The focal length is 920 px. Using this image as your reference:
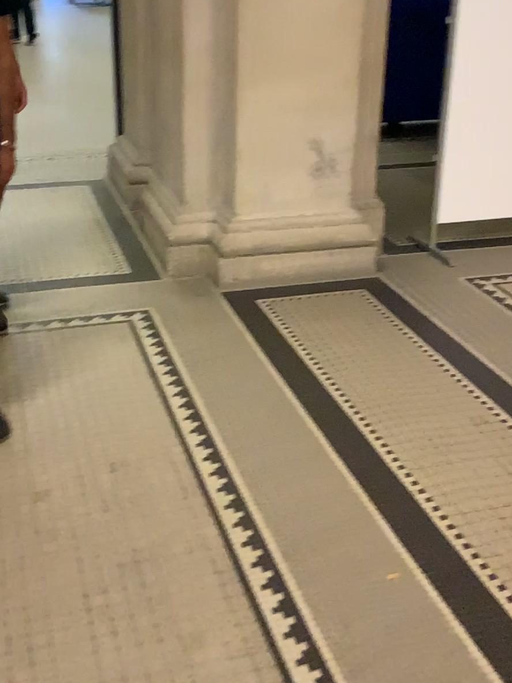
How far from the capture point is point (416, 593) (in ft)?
7.04

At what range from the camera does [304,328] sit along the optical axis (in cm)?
346

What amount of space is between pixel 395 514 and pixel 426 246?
219cm

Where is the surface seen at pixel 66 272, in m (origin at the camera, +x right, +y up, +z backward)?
(-0.82, 0.30, -3.95)

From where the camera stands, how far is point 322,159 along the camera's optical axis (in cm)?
393

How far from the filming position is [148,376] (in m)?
3.11

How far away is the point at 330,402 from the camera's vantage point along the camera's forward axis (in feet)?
9.69

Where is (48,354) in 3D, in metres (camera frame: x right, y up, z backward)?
(-0.73, -0.05, -3.23)

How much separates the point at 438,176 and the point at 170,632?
280 cm

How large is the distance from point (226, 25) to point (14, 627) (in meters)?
2.55

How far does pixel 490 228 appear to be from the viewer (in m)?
4.59

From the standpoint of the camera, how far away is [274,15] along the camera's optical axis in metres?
3.55

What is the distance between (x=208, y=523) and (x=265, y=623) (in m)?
0.38

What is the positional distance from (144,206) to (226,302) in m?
0.75

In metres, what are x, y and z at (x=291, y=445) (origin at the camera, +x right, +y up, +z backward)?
(0.10, -0.30, -2.71)

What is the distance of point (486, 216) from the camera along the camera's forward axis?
4340 millimetres

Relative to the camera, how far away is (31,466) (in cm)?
258
